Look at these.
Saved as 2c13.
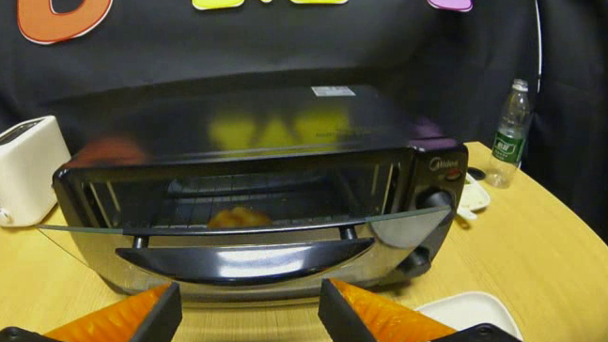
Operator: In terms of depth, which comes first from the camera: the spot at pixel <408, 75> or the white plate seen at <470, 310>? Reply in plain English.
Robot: It looks like the white plate seen at <470, 310> is nearer.
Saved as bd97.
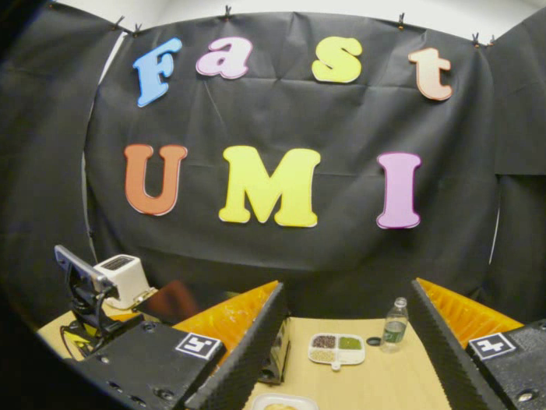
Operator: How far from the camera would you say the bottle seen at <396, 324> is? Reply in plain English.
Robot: Roughly 52.6 centimetres.
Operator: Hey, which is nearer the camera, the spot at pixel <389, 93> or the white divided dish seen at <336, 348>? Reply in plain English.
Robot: It's the white divided dish seen at <336, 348>.
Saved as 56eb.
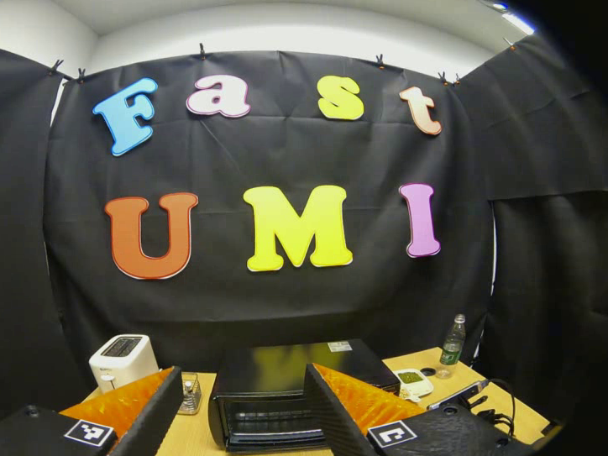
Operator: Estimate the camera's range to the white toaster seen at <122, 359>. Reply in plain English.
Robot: Roughly 42.2 centimetres.
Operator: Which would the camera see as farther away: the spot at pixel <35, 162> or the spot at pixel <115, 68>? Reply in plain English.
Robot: The spot at pixel <115, 68>, I'd say.
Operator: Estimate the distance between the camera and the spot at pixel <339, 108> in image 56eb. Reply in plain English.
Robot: Maybe 90.9 centimetres.
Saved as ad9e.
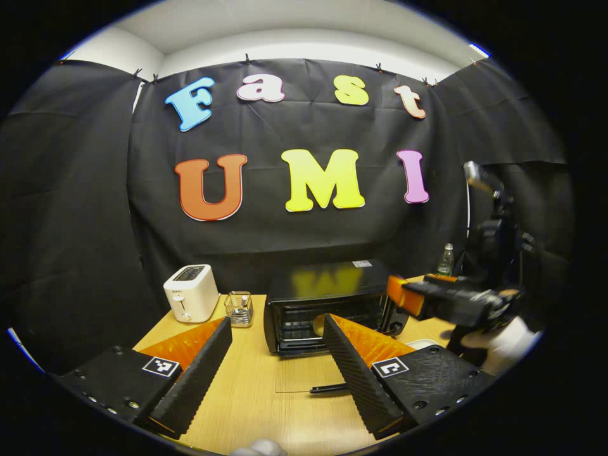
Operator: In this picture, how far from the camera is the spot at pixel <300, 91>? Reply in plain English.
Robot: I'd estimate 73.7 centimetres.
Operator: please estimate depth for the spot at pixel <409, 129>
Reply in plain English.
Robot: About 81.3 centimetres from the camera.
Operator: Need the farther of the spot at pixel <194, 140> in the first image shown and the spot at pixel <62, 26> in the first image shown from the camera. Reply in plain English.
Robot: Probably the spot at pixel <62, 26> in the first image shown.
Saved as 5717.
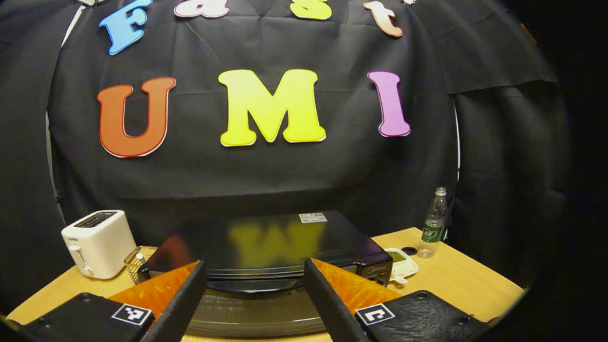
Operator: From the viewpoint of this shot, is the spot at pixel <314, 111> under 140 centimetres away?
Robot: yes
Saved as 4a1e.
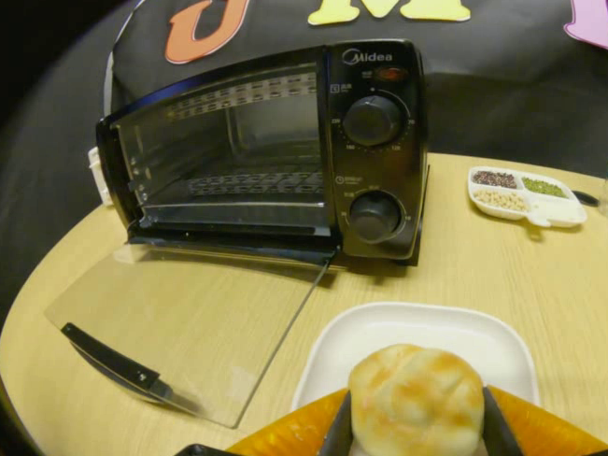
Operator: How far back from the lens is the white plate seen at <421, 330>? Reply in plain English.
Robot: I'd say 18.9 centimetres.
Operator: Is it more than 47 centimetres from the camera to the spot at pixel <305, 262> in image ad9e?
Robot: yes
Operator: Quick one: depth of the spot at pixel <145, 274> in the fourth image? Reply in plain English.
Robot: 65.8 centimetres from the camera.
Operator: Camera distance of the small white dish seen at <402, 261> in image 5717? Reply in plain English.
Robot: It's roughly 45.5 centimetres from the lens.
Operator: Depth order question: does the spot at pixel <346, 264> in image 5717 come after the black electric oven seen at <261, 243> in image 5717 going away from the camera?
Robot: no
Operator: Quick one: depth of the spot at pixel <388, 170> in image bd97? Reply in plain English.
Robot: 79.7 centimetres from the camera.
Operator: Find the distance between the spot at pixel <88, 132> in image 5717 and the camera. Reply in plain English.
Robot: Roughly 44.2 centimetres from the viewpoint.
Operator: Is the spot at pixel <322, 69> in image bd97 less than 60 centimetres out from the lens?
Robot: no
